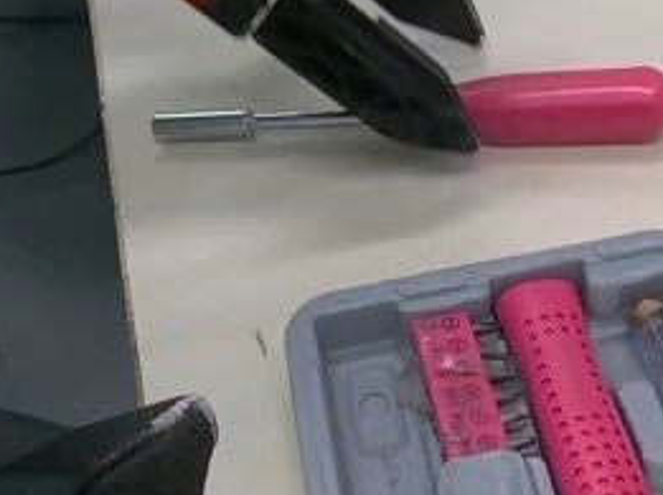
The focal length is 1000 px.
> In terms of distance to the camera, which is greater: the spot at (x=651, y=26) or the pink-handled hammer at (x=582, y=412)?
the spot at (x=651, y=26)
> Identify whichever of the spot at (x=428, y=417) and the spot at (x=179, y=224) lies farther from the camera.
the spot at (x=179, y=224)
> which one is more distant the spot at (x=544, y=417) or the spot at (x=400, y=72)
the spot at (x=400, y=72)
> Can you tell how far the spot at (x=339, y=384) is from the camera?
27.5 cm
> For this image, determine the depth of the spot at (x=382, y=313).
27.7 cm
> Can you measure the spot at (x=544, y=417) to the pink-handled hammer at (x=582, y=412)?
1.0 cm
